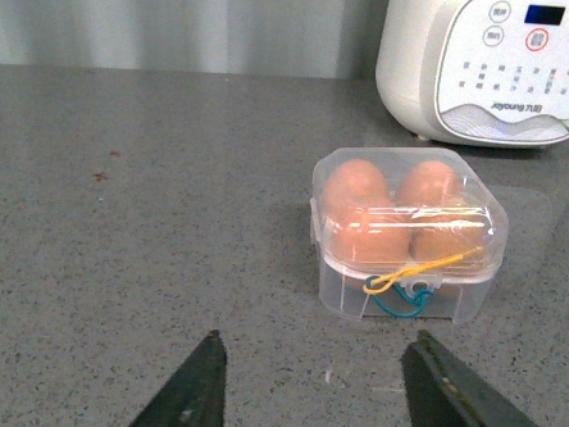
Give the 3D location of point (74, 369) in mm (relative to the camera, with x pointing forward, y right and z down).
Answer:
(237, -100, 75)

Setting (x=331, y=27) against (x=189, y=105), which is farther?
(x=331, y=27)

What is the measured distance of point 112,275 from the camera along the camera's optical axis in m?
0.303

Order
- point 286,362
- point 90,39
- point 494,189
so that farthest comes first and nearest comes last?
1. point 90,39
2. point 494,189
3. point 286,362

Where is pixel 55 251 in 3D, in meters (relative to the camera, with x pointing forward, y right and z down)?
(0.320, -0.146, 0.025)

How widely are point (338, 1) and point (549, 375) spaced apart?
1.803 ft

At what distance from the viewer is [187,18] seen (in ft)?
2.233

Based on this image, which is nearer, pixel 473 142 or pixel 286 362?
pixel 286 362

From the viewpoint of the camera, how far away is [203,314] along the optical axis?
277mm

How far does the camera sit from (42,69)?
2.269 ft

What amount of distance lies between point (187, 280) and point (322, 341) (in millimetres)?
90

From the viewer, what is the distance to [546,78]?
45.5cm

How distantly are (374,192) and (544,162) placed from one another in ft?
0.963

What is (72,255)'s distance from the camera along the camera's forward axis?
0.318 metres

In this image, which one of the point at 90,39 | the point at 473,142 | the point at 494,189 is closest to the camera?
the point at 494,189

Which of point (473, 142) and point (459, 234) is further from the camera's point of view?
point (473, 142)

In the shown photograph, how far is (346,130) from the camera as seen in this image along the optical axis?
1.786ft

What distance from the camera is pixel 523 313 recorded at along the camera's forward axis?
0.299 m

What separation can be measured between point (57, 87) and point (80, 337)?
46.7cm

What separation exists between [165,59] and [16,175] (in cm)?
35.0

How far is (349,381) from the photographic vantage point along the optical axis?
0.798ft

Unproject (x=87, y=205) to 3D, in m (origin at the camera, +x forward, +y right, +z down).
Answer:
(0.373, -0.145, -0.005)

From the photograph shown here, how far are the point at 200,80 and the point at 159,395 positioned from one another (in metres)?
0.652
